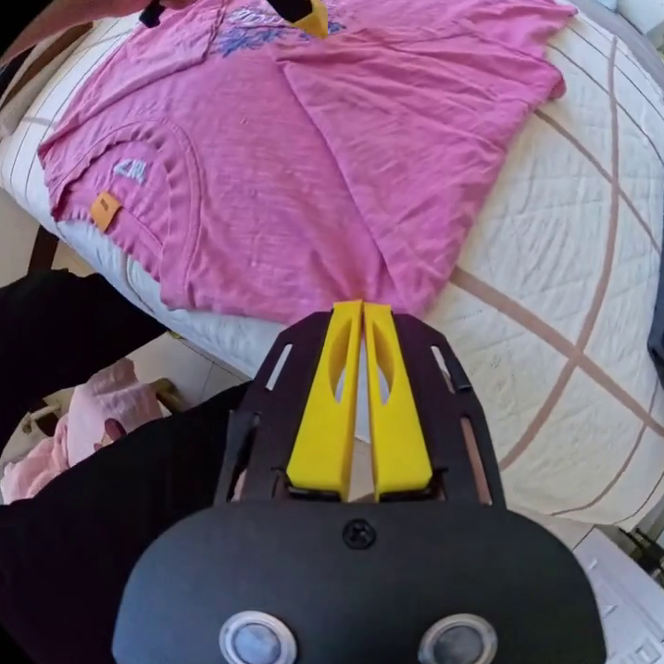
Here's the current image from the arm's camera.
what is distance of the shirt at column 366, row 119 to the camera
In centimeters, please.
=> The range from the camera to the shirt at column 366, row 119 is 14.2 cm.
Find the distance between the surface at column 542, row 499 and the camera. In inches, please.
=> Relative to the camera, the surface at column 542, row 499 sits at a depth of 6.7 in.
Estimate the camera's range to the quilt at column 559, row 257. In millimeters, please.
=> The camera is separated from the quilt at column 559, row 257 by 145 mm.
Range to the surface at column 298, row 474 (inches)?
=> In this image, the depth of the surface at column 298, row 474 is roughly 2.4 in.
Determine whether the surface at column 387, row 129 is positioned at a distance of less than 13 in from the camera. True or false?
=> true
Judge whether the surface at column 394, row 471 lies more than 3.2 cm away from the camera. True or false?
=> true
